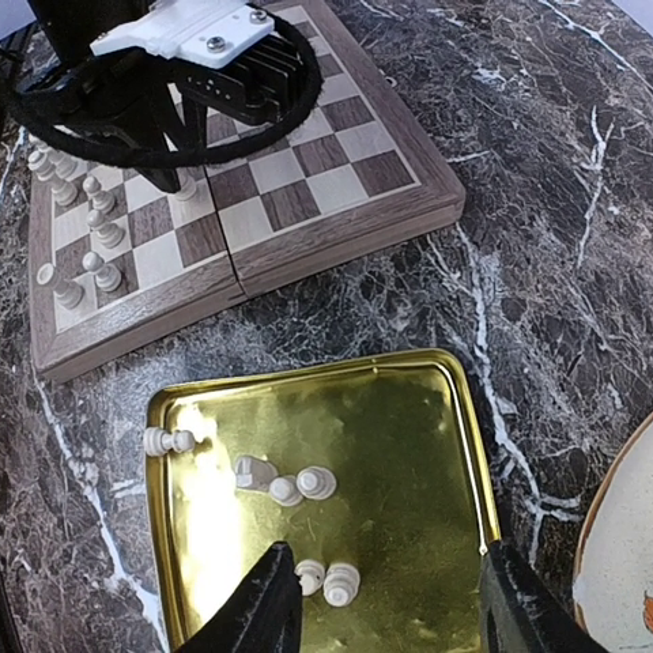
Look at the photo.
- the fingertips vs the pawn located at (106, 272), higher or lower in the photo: lower
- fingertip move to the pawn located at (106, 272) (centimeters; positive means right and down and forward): -16.4, -1.4, 16.3
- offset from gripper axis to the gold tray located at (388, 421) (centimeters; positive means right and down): -0.1, 6.1
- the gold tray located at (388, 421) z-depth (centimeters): 24.1
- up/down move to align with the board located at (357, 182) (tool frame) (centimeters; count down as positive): -4.9
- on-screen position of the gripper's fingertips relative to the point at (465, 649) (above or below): above
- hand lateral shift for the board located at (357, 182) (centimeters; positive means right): -2.0
